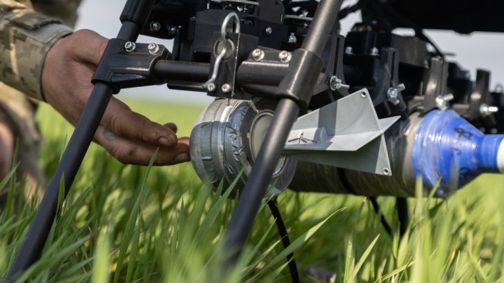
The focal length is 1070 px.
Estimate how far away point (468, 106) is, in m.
1.293
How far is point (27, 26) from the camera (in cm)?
130.0
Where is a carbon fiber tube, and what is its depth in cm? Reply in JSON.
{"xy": [66, 168], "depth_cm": 98.8}
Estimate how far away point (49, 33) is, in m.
1.278
